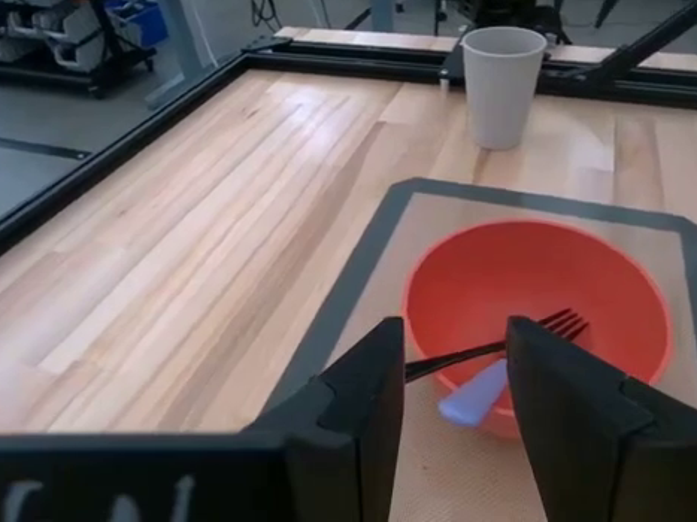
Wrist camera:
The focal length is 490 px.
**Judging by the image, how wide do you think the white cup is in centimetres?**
6.9

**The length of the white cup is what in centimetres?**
12.6

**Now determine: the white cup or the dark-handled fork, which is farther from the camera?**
white cup

